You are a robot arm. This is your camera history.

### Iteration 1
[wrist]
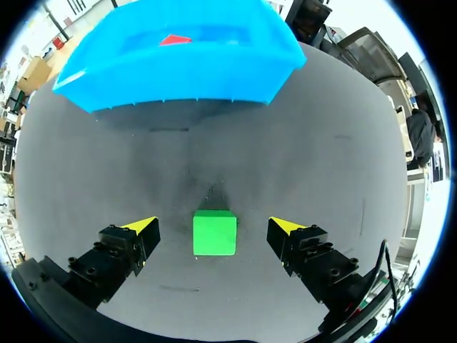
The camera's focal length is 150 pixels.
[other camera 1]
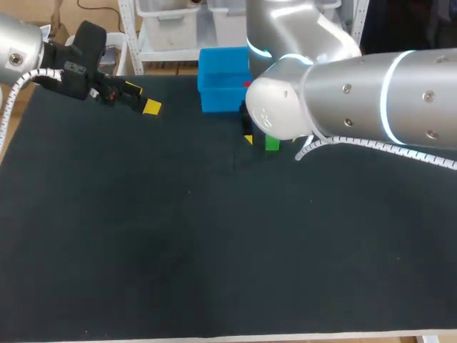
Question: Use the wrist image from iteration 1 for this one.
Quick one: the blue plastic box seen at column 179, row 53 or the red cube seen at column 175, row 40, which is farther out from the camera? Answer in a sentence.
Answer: Comparing how far the red cube seen at column 175, row 40 and the blue plastic box seen at column 179, row 53 are from the camera, the farther is the red cube.


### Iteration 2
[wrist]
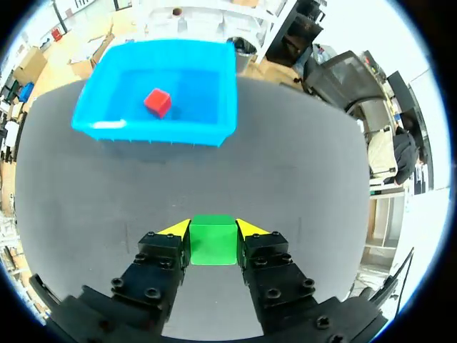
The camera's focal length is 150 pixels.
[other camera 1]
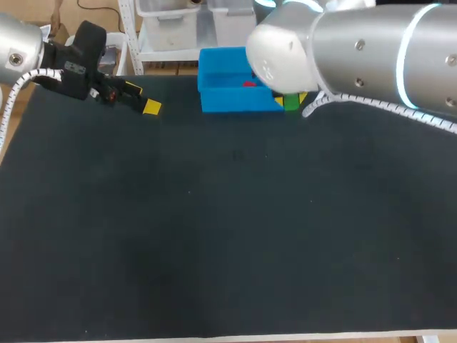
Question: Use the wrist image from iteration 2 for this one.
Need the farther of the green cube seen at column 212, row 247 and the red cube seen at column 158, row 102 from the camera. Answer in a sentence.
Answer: Given the green cube seen at column 212, row 247 and the red cube seen at column 158, row 102, the farther one from the lens is the red cube.

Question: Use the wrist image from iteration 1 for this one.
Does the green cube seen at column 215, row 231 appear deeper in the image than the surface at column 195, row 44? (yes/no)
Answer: Yes

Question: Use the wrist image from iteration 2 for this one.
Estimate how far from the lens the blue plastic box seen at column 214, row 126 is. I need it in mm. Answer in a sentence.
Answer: Judging by eye, the blue plastic box seen at column 214, row 126 is 158 mm from the camera.

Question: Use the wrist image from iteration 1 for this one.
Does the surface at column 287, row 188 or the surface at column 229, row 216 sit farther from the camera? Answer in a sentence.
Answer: Measured from the camera, the farther of the surface at column 287, row 188 and the surface at column 229, row 216 is the surface at column 287, row 188.

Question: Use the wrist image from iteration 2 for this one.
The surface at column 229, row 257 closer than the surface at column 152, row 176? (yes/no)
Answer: Yes

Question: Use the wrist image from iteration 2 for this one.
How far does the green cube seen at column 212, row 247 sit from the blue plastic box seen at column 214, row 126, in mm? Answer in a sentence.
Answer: Taking depth into account, the blue plastic box seen at column 214, row 126 and the green cube seen at column 212, row 247 are 118 mm apart.

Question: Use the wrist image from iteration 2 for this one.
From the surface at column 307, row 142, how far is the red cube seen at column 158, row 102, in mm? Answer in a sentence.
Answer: The estimated distance from the red cube seen at column 158, row 102 to the surface at column 307, row 142 is 279 mm.

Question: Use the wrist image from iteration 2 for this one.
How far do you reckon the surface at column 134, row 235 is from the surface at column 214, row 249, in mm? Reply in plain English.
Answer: Straight-line distance, the surface at column 134, row 235 to the surface at column 214, row 249: 154 mm.

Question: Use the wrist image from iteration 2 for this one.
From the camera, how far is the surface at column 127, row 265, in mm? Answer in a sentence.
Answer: The distance from the camera to the surface at column 127, row 265 is 172 mm.

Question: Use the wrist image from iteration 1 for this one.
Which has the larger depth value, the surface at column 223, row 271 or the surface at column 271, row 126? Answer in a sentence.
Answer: Checking the surface at column 223, row 271 against the surface at column 271, row 126, the farther from the camera turns out to be the surface at column 271, row 126.

